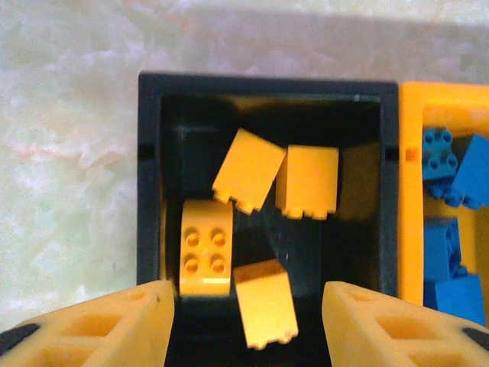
**Question:** depth from camera for the yellow brick at pixel x=263, y=306
Don't use digits.
**Answer:** seven inches

**Question:** depth from camera for the black bin at pixel x=148, y=175
Don't use digits.
**Answer:** five inches

**Question:** depth from camera for the spot at pixel x=121, y=308
Don't use digits.
**Answer:** three inches

**Question:** depth from camera for the spot at pixel x=405, y=168
Don't use digits.
**Answer:** six inches

**Question:** depth from camera for the spot at pixel x=30, y=275
Don't use digits.
**Answer:** eight inches

**Question:** depth from camera for the spot at pixel x=34, y=218
Don't use digits.
**Answer:** eight inches

**Question:** Is distance camera to the spot at pixel x=59, y=216 smaller than 13 inches? (Y/N)
**Answer:** Y

